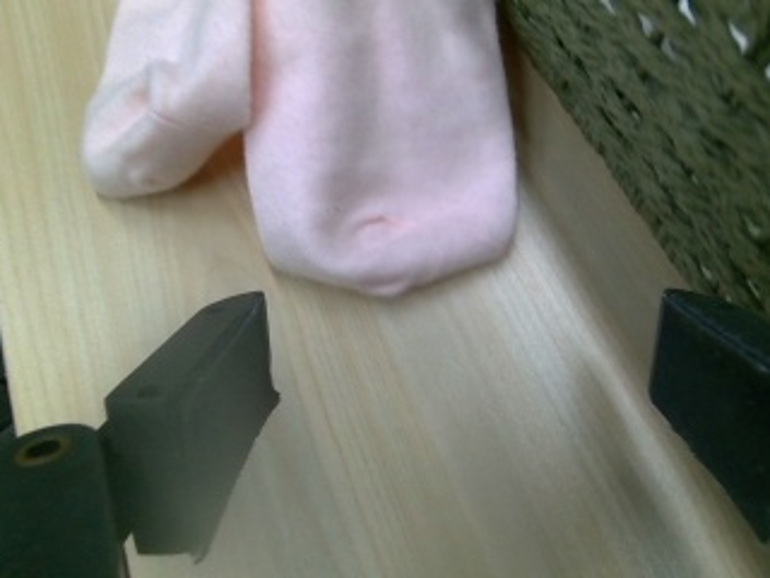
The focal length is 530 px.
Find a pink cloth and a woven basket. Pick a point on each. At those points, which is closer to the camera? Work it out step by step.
Pink cloth: at (383, 155), depth ≈ 14.3 cm
Woven basket: at (730, 97), depth ≈ 9.0 cm
Depths: 9.0 < 14.3
Closer to the camera: woven basket
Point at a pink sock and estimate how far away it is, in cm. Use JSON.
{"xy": [169, 102], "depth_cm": 12.9}
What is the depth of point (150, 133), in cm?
13.3
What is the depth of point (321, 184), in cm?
13.5
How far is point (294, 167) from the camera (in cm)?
13.4
